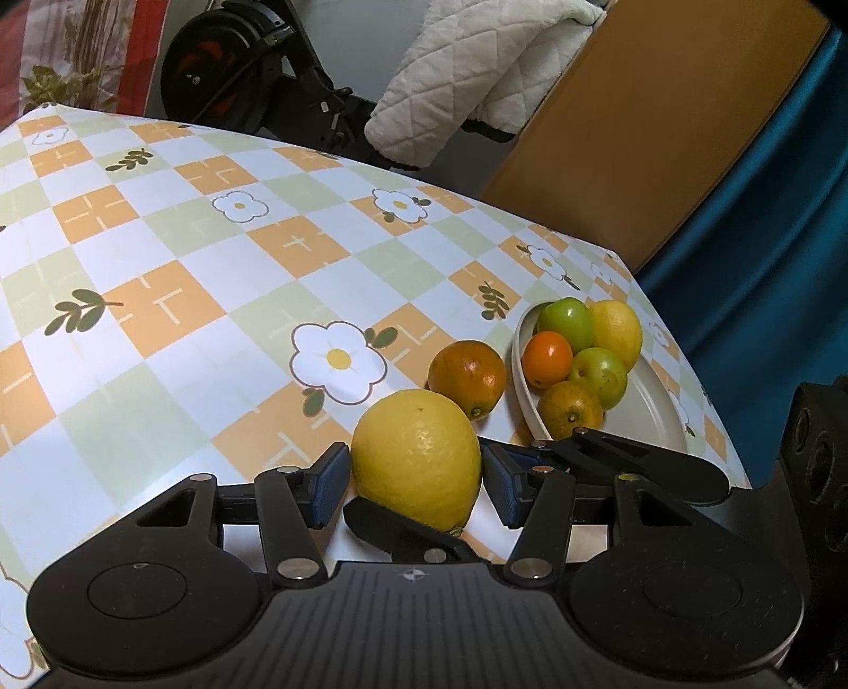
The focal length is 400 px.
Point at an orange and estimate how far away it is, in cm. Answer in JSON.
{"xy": [466, 371], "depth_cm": 20.6}
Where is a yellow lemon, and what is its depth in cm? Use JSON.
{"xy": [413, 445], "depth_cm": 13.5}
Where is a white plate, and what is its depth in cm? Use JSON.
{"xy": [646, 415], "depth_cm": 31.1}
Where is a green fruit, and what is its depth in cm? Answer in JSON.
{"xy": [566, 317], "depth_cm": 27.7}
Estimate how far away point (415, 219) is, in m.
0.354
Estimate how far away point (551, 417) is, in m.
0.223
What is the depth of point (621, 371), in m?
0.253
